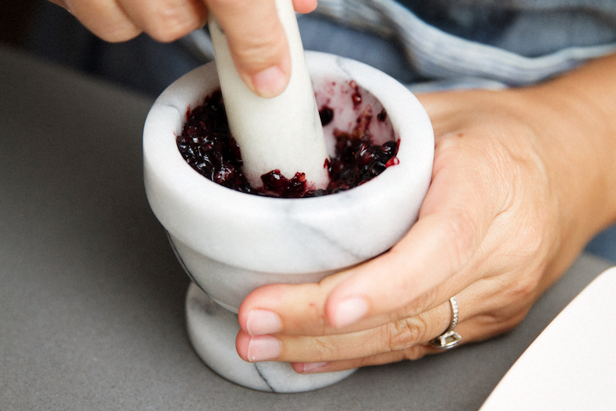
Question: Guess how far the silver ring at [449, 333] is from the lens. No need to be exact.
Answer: 29 centimetres

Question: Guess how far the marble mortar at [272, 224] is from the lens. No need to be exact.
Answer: 23 centimetres

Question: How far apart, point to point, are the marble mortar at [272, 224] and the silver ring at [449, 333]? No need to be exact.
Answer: 10 centimetres

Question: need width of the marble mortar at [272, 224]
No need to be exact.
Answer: 10 centimetres

